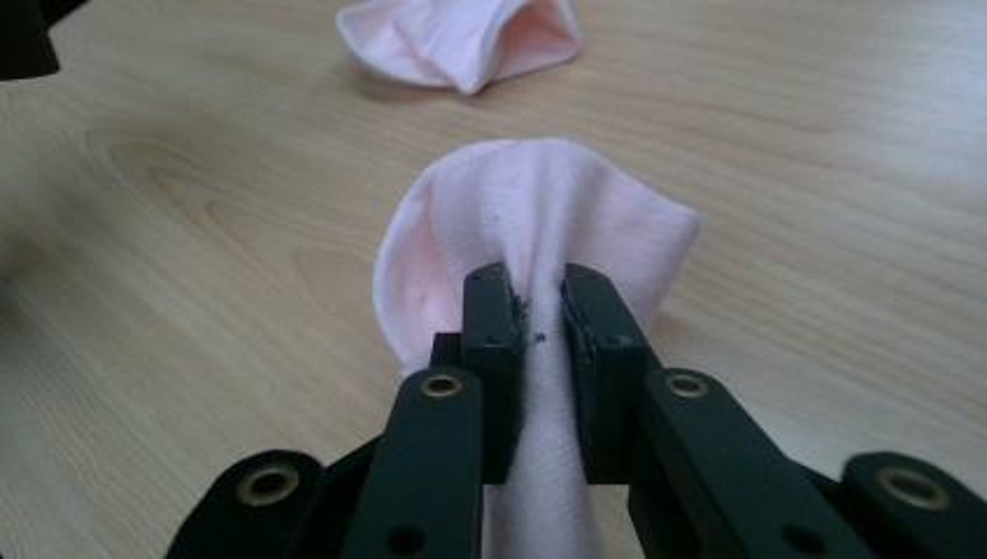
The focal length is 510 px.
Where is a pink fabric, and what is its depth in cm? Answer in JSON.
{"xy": [441, 43], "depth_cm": 22.3}
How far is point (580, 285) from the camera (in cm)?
9.2
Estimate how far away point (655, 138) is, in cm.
18.6
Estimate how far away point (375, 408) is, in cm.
15.3
